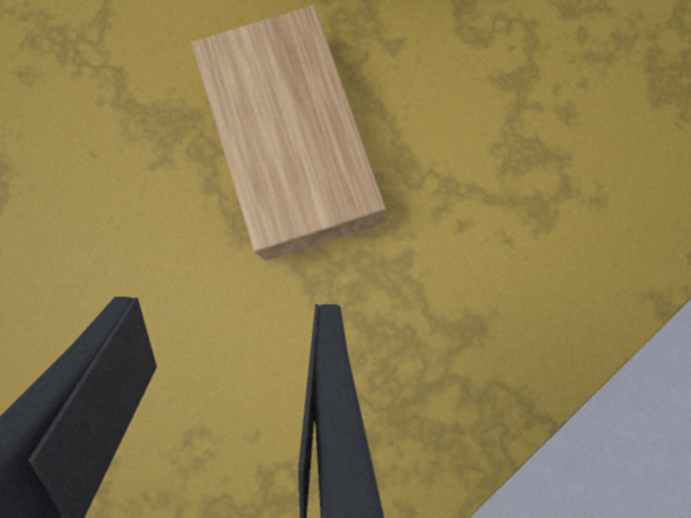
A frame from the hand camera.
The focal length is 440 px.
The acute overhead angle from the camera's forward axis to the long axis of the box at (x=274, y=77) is 14°.
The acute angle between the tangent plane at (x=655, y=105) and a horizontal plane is 0°.
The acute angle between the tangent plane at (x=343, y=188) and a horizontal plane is 0°.
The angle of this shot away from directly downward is 9°.
